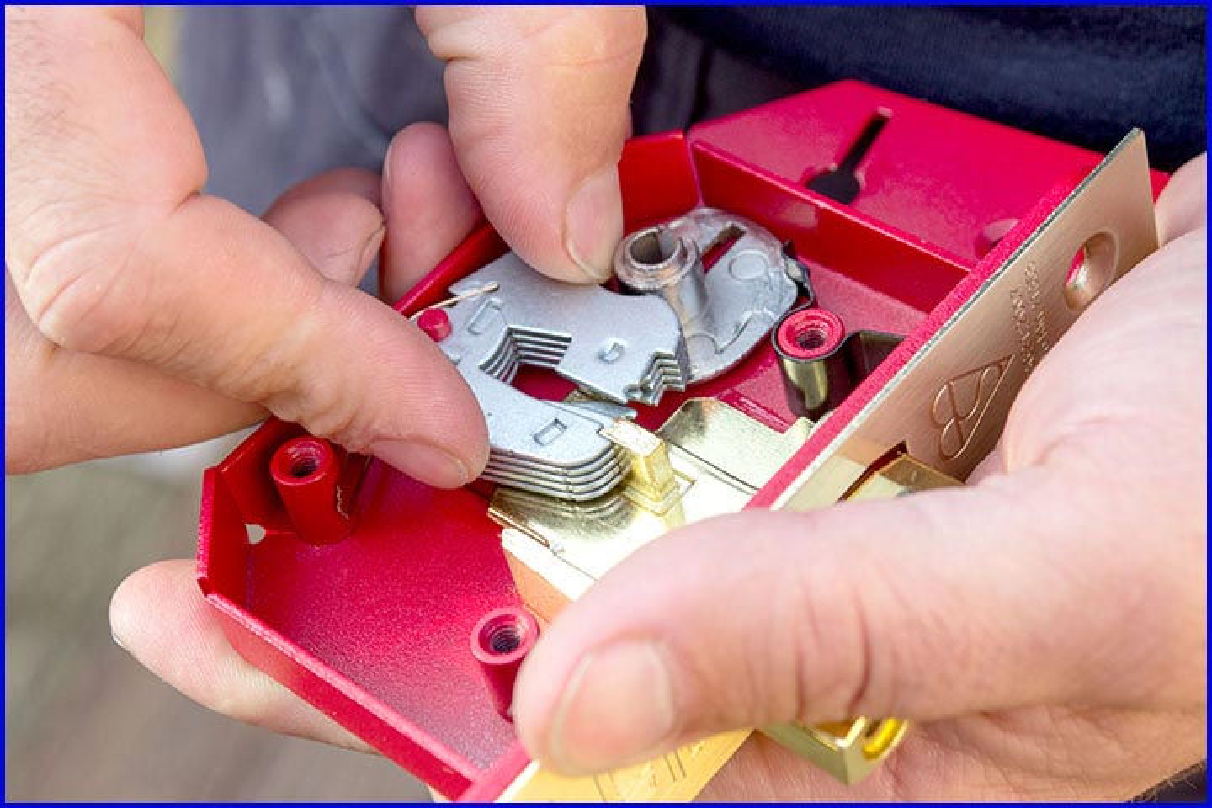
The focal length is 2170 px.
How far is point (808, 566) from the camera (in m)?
0.245
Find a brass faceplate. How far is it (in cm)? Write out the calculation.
Pixel: (854, 465)
Edge pixels: (505, 793), (1152, 197)
Apparent span = √((1152 − 505)² + (793 − 197)²) = 880 px
Real span ≈ 11.9 cm
Depth = focal length × real span ÷ apparent span = 2170 × 11.9 ÷ 880 = 29.3 cm
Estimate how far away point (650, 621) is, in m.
0.242
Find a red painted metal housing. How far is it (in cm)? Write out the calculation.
Pixel: (448, 547)
Edge pixels: (266, 669), (994, 123)
Apparent span = √((994 − 266)² + (669 − 123)²) = 910 px
Real span ≈ 13.2 cm
Depth = focal length × real span ÷ apparent span = 2170 × 13.2 ÷ 910 = 31.5 cm
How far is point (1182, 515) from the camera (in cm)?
25.5
